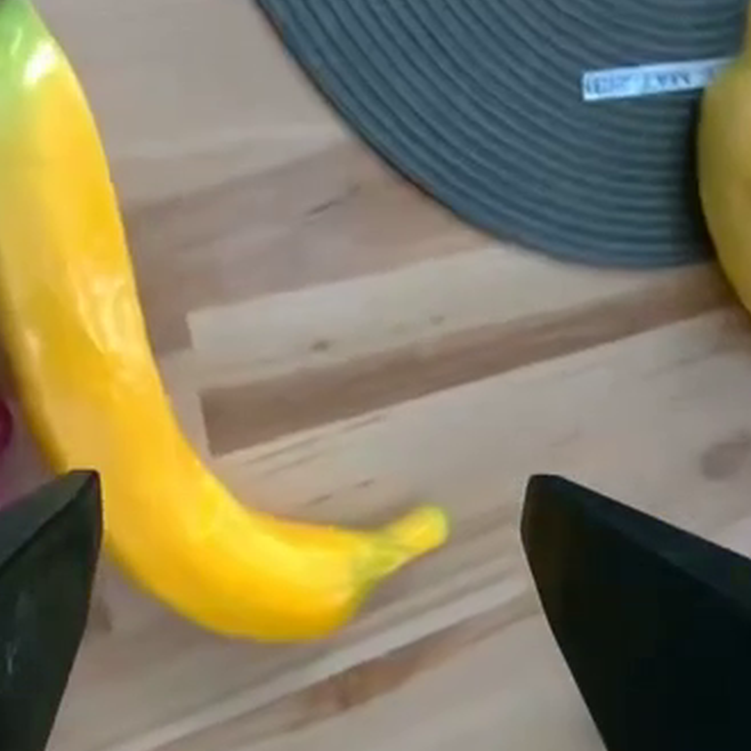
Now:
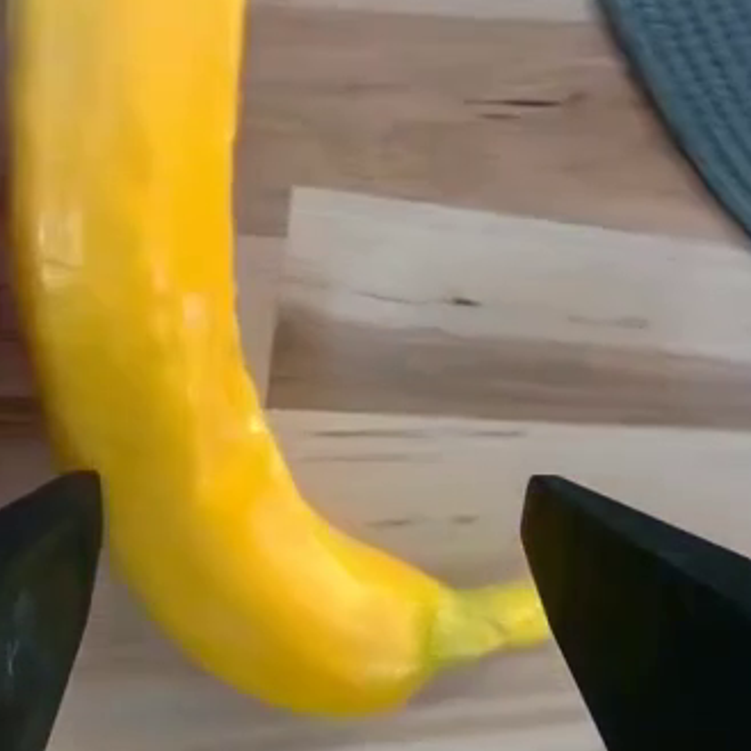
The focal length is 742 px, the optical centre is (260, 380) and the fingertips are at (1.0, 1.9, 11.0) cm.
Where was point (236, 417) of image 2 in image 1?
[192, 478]
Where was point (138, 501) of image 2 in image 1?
[136, 536]
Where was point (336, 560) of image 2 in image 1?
[283, 543]
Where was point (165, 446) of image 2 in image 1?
[150, 502]
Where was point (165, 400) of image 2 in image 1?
[142, 474]
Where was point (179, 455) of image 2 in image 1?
[162, 508]
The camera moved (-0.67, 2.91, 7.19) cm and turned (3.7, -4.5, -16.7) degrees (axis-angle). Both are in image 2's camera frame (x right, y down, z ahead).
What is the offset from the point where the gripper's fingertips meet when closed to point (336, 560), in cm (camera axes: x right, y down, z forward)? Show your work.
Match in image 1: (283, 543)
Lens distortion: small
Corrected for the turn = (283, 543) rotated by (-3.7, 4.5, 16.7) degrees = (286, 602)
Parallax in x = 286 - 336 = -50 px
Pixels from centre = 286 - 260 = 26 px
Depth = (focal length × move right - pixels from centre × move ahead) / parallax = (742 × (-0.67) - 26 × 7.19) / (-50) = (-497.14 - 186.94) / (-50) = -684.08 / (-50) = 13.7 cm
Right of the camera = (x - centre x) × depth / focal length = (336 - 260) × 13.7 / 742 = 1.4 cm
Down from the camera = (y - centre y) × depth / focal length = (560 - 380) × 13.7 / 742 = 3.3 cm
Offset = (right, down, depth) - fingertips = (1.4, 3.3, 13.7) - (1.0, 1.9, 11.0) = (0.4, 1.4, 2.7) cm
Between the fingers? no
